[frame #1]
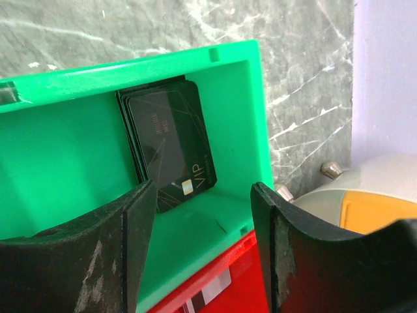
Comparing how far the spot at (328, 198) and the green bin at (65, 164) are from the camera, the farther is the spot at (328, 198).
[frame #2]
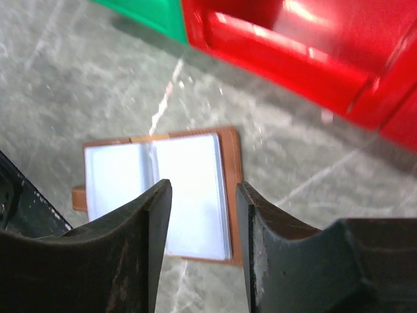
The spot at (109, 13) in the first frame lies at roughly 168 millimetres from the camera.
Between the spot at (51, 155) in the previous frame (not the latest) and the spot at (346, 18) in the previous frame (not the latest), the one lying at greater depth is the spot at (346, 18) in the previous frame (not the latest).
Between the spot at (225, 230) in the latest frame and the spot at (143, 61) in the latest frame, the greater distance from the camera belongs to the spot at (143, 61) in the latest frame.
